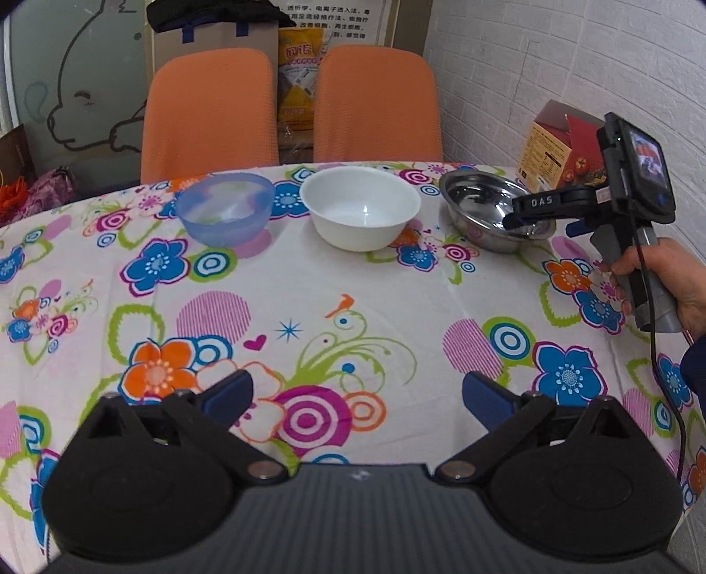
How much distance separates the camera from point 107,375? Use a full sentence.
In camera coordinates, point 107,375 has a depth of 0.187 metres.

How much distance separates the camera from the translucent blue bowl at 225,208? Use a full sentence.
In camera coordinates, the translucent blue bowl at 225,208 has a depth of 0.325 metres.

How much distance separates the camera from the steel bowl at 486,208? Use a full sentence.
In camera coordinates, the steel bowl at 486,208 has a depth of 0.369 metres.

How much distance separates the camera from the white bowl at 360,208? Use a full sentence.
In camera coordinates, the white bowl at 360,208 has a depth of 0.350 metres.

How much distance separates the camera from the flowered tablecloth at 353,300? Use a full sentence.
In camera coordinates, the flowered tablecloth at 353,300 has a depth of 0.270 metres.

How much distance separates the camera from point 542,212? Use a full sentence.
In camera coordinates, point 542,212 has a depth of 0.265 metres.

